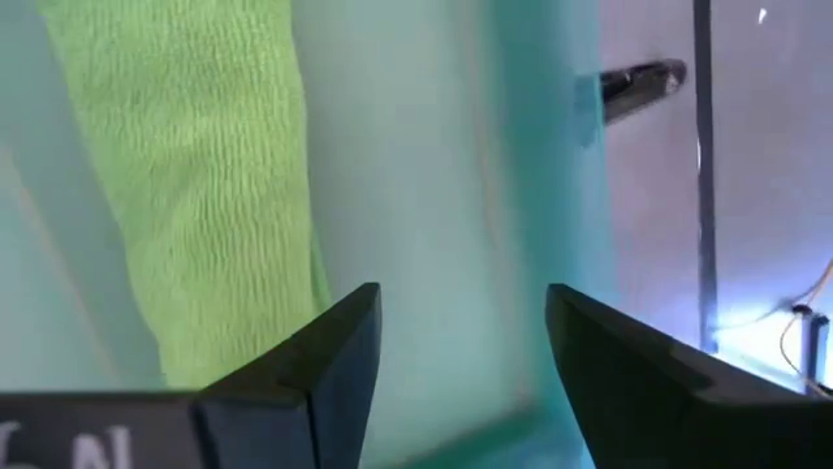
With the least rotation, the arm should get the lime-green towel seen at (184,76) off the edge of the image. Should the camera yaw right or left?
Answer: right
Which way, left or right, should the lime-green towel seen at (184,76) be pushed, as seen from the camera, to bring it to the middle of the picture?
Answer: right
